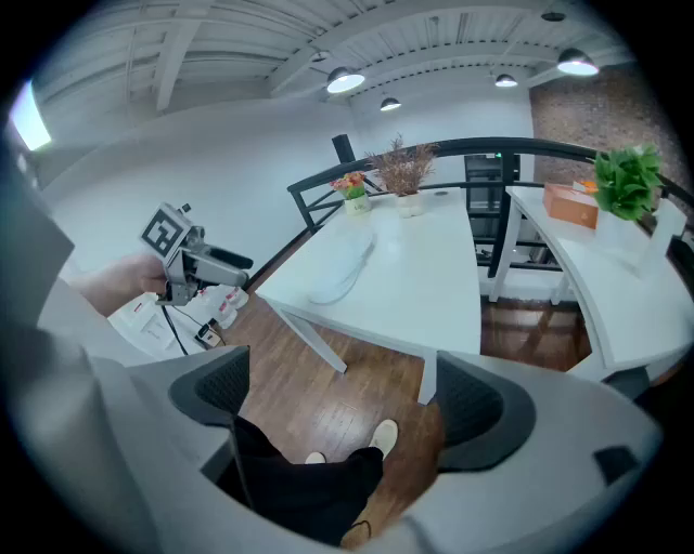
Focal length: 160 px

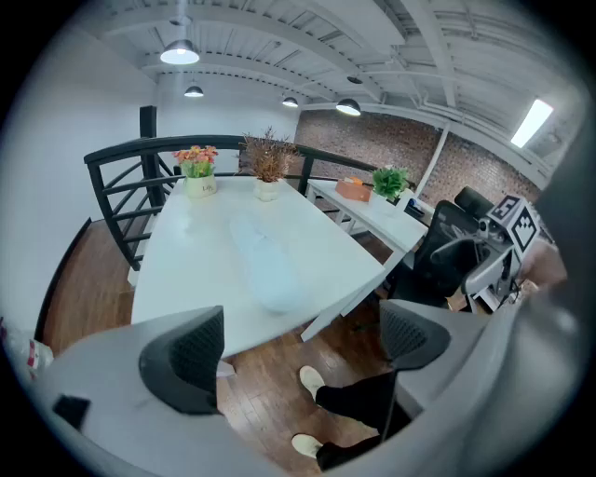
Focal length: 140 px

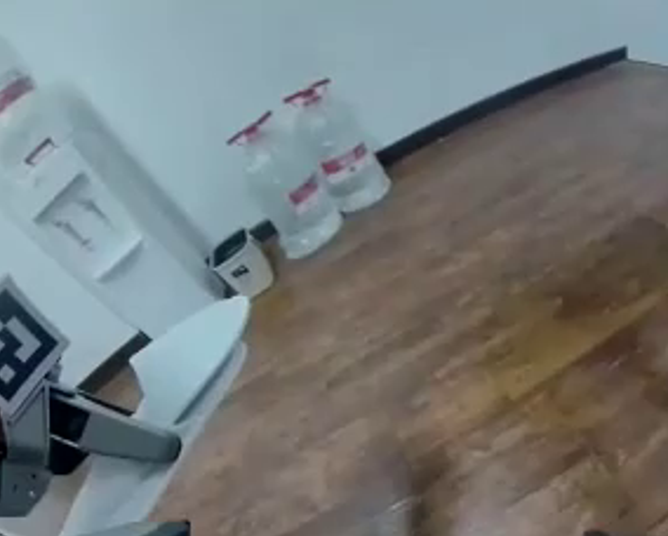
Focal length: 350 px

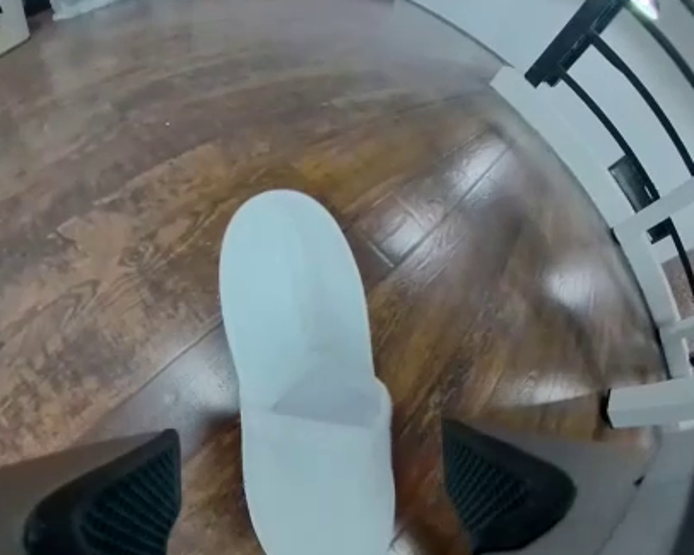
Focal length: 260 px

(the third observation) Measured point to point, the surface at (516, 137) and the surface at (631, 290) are 1.09 meters apart.
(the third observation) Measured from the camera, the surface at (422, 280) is 1.07 meters away.
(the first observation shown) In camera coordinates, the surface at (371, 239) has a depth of 0.53 meters.
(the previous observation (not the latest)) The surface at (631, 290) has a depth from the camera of 0.69 meters.
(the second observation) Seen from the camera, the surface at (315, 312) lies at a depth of 0.25 meters.
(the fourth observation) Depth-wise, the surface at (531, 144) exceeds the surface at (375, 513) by 0.52 meters.
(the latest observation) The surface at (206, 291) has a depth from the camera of 0.19 meters.
